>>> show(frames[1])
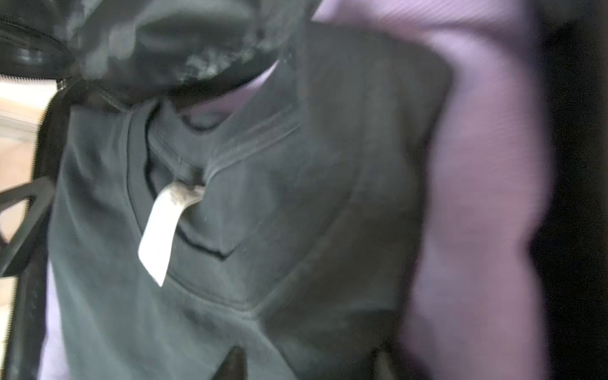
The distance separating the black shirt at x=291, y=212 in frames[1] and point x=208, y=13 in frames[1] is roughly 12.9 cm.
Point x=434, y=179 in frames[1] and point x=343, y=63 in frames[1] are 4.2 cm apart.
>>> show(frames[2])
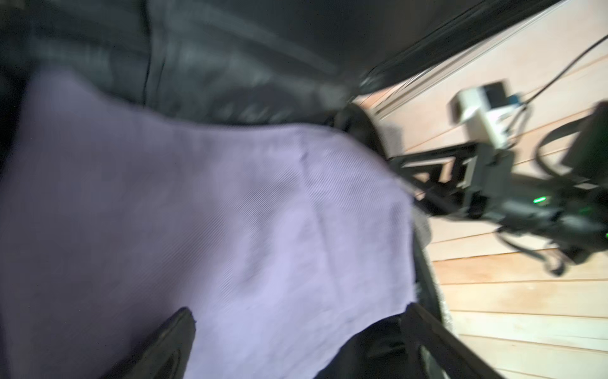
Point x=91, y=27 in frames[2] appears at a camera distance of 10.9 cm.
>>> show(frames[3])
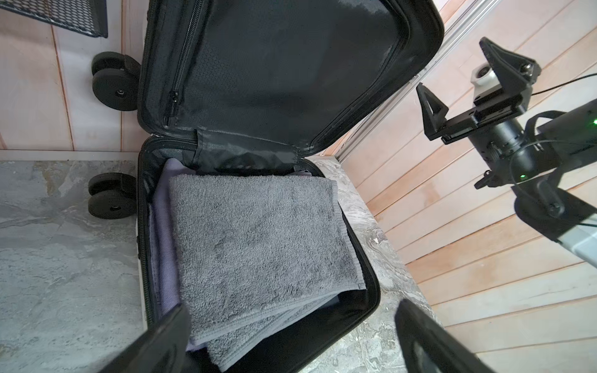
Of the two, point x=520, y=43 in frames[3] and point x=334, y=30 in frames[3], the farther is point x=520, y=43 in frames[3].
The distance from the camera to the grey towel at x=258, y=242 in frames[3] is 29.6 cm.
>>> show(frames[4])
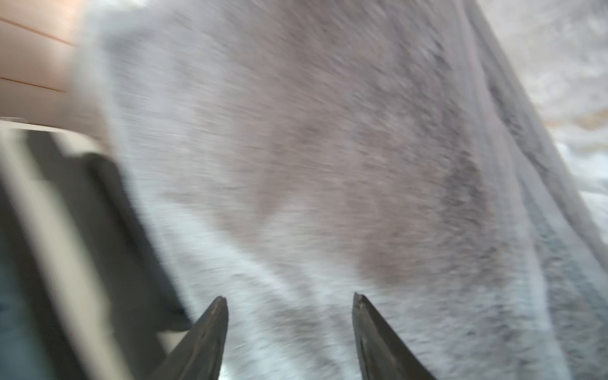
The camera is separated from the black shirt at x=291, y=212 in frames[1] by 9.6 cm.
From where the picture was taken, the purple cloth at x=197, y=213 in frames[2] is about 14.9 cm away.
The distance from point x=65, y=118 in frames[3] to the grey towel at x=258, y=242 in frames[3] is 34.5 cm.
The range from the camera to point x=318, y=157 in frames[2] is 26.7 cm.
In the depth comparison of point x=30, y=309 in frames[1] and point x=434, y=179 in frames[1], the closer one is point x=434, y=179 in frames[1].
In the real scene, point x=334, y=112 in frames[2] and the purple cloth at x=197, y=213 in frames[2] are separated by 21.4 cm, point to point.
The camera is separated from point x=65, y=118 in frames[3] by 31.2 cm.
